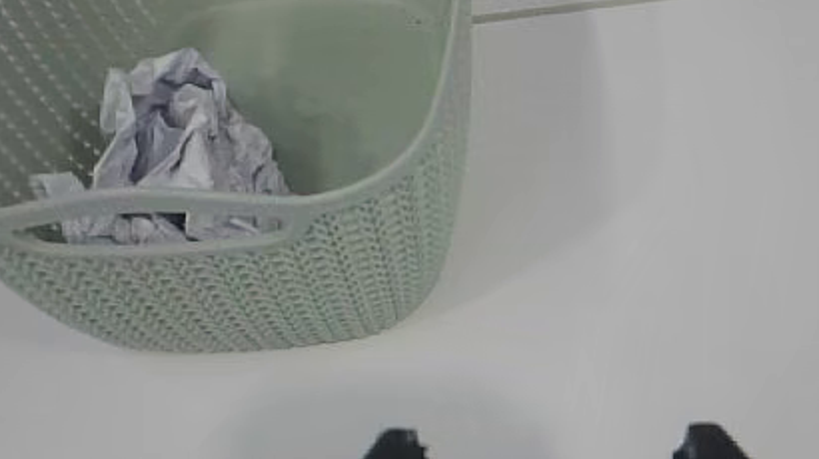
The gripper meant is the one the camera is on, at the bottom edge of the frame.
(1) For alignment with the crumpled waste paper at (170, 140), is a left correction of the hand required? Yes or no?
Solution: yes
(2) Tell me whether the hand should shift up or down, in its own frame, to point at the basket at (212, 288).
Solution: down
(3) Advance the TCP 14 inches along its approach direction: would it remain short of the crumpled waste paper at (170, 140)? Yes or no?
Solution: no
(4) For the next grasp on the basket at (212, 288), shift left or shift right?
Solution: left
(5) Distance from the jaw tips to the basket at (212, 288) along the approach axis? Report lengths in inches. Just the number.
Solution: 5.8
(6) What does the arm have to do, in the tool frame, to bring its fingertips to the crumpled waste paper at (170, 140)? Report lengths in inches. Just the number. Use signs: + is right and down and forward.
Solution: -4.7, 1.2, 8.6
